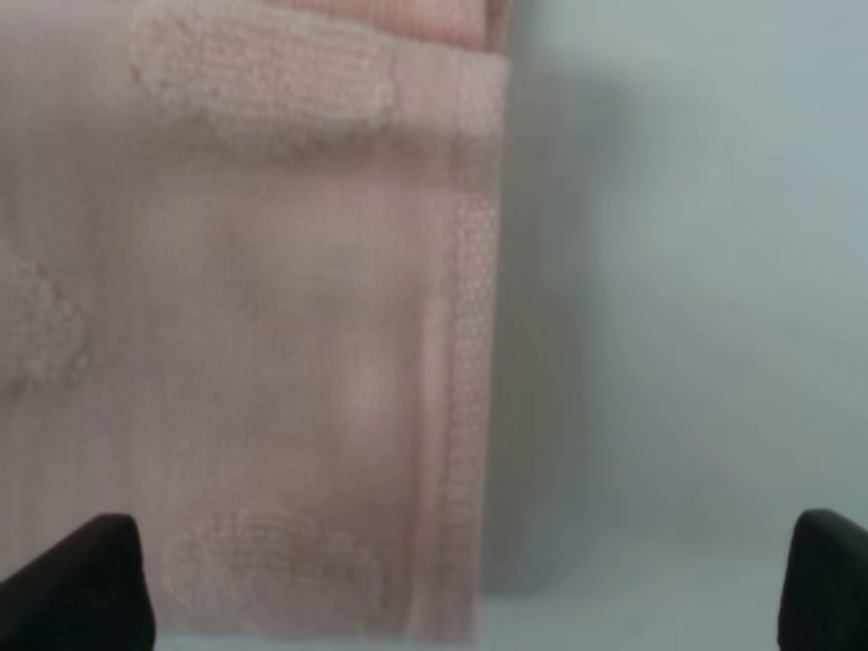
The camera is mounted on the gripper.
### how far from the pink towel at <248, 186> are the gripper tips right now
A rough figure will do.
6 centimeters

